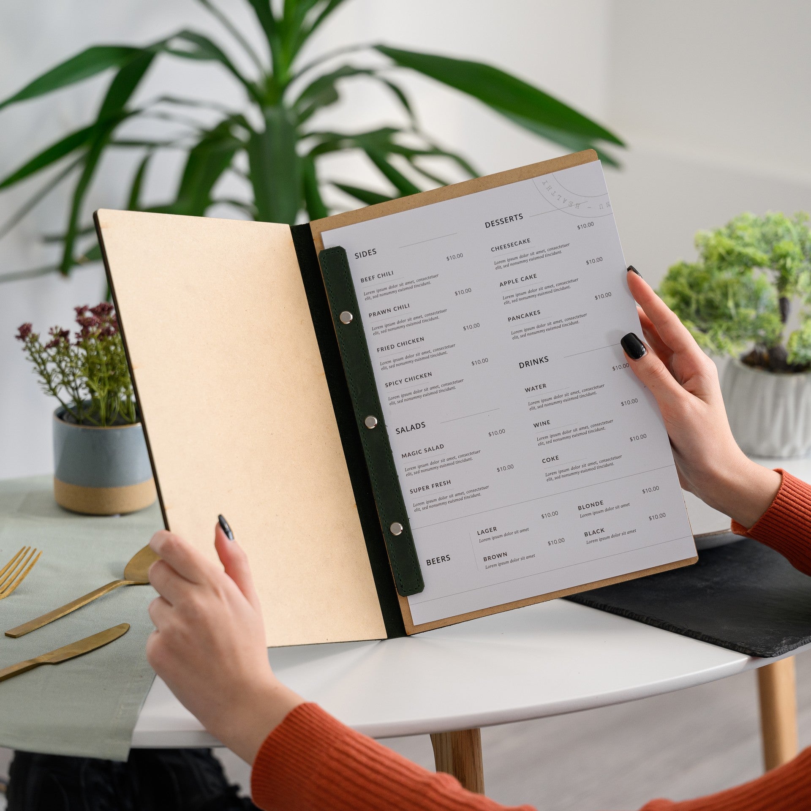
1. Need depth of the spot at pixel 225,388 from the camera. [cm]
87.3 centimetres
2. how about the gold spoon, is it farther than 200 centimetres from the camera
no
3. Camera-to-leather menu cover at 242,415 range in cm?
87.7 centimetres
4. Determine the additional camera distance of the blue and tan ceramic pot at 101,468 over the wooden board cover at 453,194. [cm]
19.5 centimetres
5. depth of the menu cover at 404,401
[cm]
91.5 centimetres
6. In three-dimensional space, how far apart are the menu page at 513,392 and the blue and tan ceramic pot at 101,468 in cm?
41.0 centimetres
7. Along the viewing direction, how far away is the menu page at 513,392 in cm?
92.1 centimetres
8. How much distance separates the camera from the spot at pixel 163,624 in cm?
81.1 centimetres
